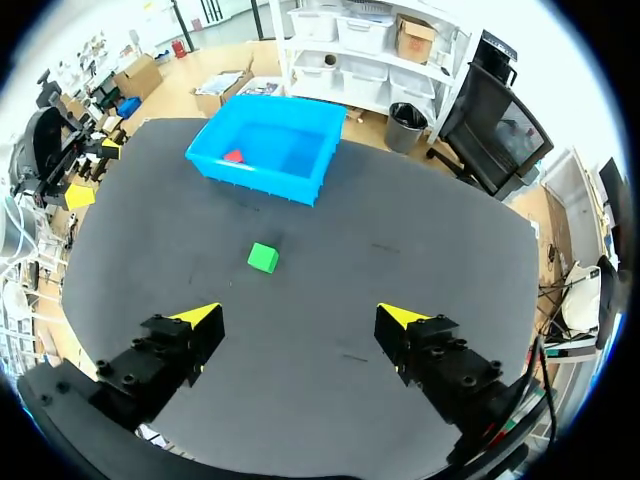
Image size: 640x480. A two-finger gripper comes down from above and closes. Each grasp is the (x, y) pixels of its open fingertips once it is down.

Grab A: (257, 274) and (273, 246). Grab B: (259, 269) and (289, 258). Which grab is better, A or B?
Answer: A

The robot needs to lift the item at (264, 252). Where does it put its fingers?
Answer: [[248, 253], [282, 267]]

